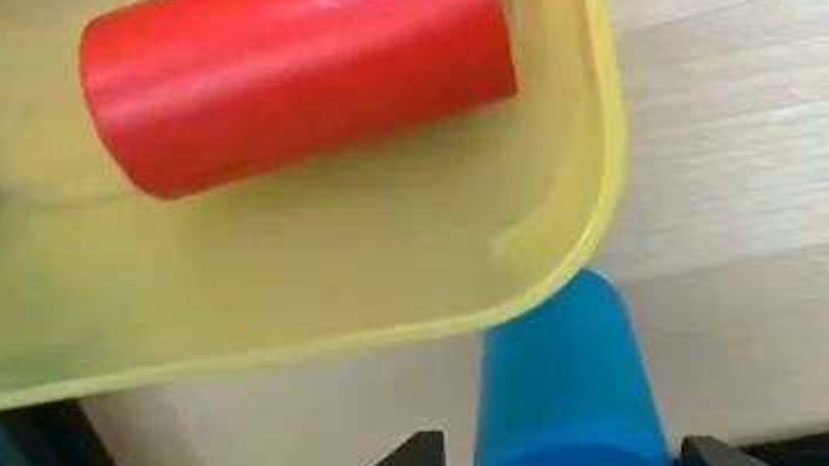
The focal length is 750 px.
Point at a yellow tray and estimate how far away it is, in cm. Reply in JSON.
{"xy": [192, 264], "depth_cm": 11.0}
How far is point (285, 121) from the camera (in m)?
0.11
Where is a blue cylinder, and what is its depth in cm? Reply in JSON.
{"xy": [566, 400], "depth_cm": 10.4}
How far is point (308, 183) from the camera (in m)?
0.13
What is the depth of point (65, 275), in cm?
11.9
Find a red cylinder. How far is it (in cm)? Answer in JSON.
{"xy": [296, 51], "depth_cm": 10.4}
